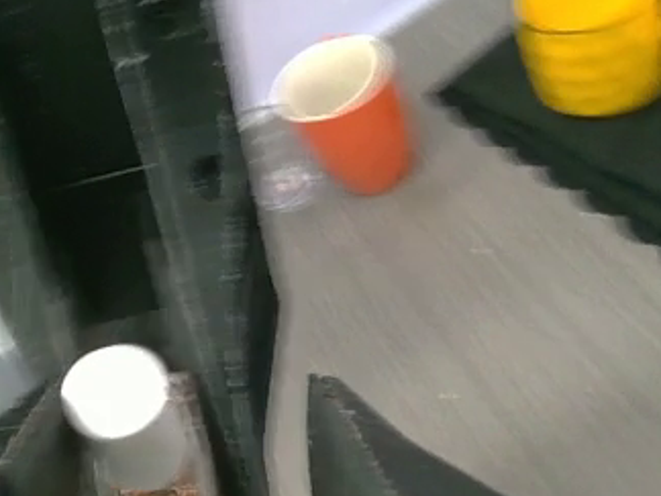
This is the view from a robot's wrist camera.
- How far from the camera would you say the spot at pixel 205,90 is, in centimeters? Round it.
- about 16 cm
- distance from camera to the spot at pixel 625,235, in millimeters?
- about 543 mm
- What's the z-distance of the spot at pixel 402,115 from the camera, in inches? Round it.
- about 25 in
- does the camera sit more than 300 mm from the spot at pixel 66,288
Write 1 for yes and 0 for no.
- 0
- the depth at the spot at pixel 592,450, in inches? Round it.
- about 18 in
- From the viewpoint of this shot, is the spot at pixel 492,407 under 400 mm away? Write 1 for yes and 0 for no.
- 0
